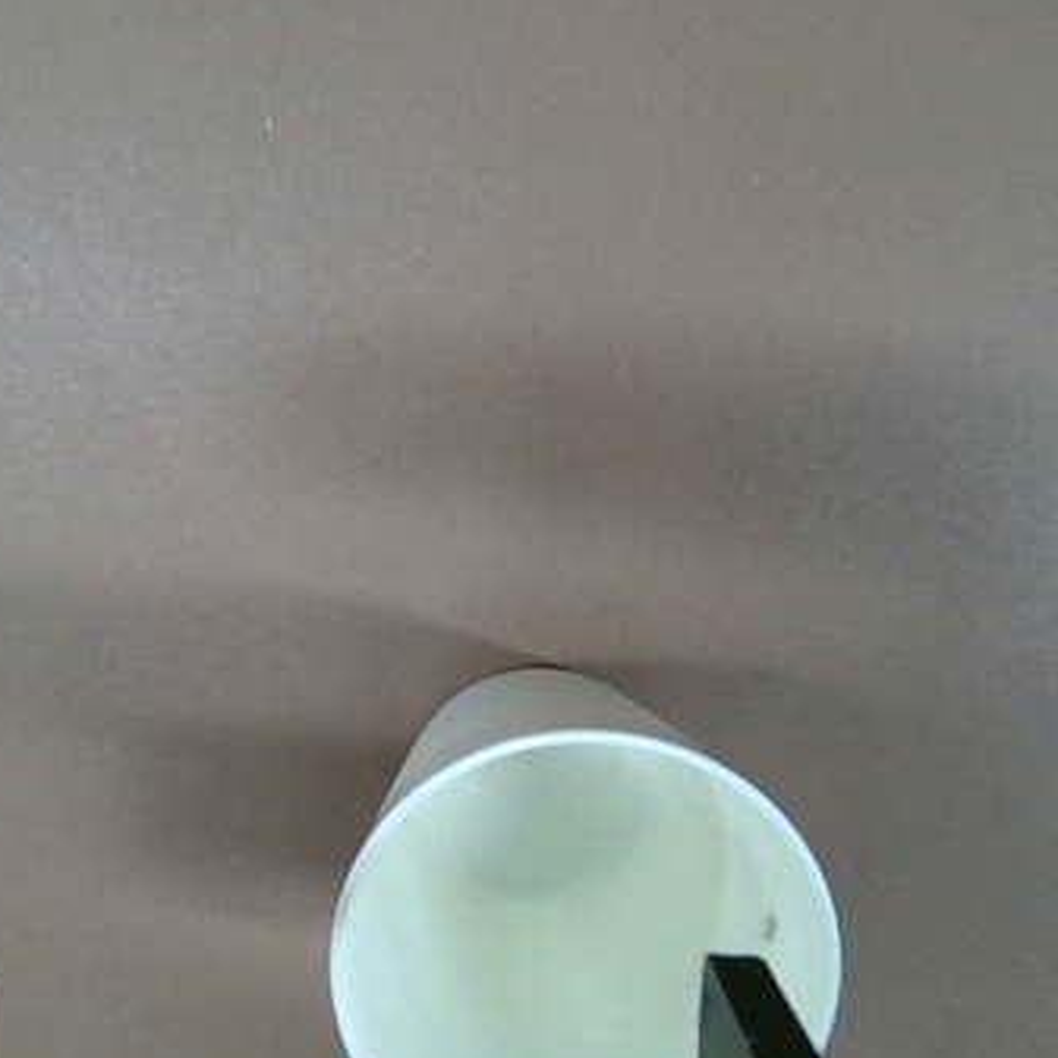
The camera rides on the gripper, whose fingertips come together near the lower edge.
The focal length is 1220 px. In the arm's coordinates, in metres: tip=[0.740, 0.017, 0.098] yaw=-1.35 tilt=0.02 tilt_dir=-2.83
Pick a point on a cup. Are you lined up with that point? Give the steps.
Cup: at (555, 867)
Spot straight below the gripper: (347, 955)
Error right in the picture ≈ 0.041 m
Error up in the picture ≈ -0.018 m, after correcting for the viewing angle (in raw pixels, the point is above the landing spot)
Picture right, in the arm's axes = (cos(yaw), sin(yaw)) = (cos(-1.35), sin(-1.35)) = (0.219, -0.976)
Picture up, in the arm's axes = (-sin(yaw), cos(yaw)) = (0.976, 0.219)
Move = error right * picture right + error up * picture up = 0.041 * (0.219, -0.976) + (-0.018) * (0.976, 0.219) = (-0.009, -0.044) m
Goal = tip + move = (0.740, 0.017) + (-0.009, -0.044) = (0.731, -0.027) m
Length of the move = sqrt((-0.009)^2 + (-0.044)^2) = 0.045 m
Lined up (within 0.02 m)? 0.045 >= 0.02, so no
